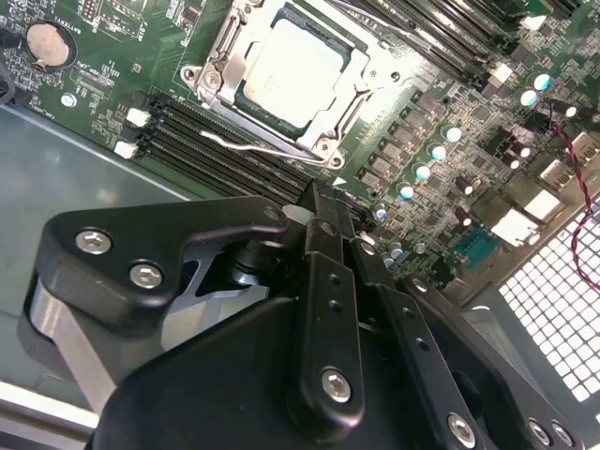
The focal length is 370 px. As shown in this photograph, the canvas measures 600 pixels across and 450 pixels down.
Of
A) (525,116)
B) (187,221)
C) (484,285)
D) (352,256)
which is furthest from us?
(484,285)

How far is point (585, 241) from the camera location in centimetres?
18.5

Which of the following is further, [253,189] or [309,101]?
[253,189]

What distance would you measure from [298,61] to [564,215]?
0.165 meters

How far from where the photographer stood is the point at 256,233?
102 mm

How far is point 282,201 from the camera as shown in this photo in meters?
0.230

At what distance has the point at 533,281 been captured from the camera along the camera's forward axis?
20.1 centimetres

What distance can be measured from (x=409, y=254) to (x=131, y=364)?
0.215 metres

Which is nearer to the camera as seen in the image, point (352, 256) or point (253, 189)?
point (352, 256)

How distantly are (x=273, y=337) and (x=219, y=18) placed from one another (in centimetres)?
16.9

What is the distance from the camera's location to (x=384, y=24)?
18.4 centimetres

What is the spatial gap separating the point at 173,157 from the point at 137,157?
20 millimetres

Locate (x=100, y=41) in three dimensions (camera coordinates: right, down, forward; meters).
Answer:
(-0.101, -0.093, 0.189)

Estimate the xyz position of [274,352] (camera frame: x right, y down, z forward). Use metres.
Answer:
(-0.005, 0.025, 0.072)

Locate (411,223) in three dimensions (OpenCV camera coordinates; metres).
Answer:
(0.073, 0.000, 0.240)

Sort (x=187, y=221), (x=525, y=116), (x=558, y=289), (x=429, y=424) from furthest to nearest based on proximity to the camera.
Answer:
(x=525, y=116) > (x=558, y=289) > (x=187, y=221) > (x=429, y=424)

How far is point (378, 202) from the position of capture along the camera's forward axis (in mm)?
233

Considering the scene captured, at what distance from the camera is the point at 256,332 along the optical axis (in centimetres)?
7.4

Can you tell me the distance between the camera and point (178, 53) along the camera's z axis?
19.2 cm

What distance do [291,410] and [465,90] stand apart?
0.196m

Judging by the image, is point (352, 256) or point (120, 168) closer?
point (352, 256)

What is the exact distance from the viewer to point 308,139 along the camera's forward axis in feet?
0.678

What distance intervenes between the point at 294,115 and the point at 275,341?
0.489ft
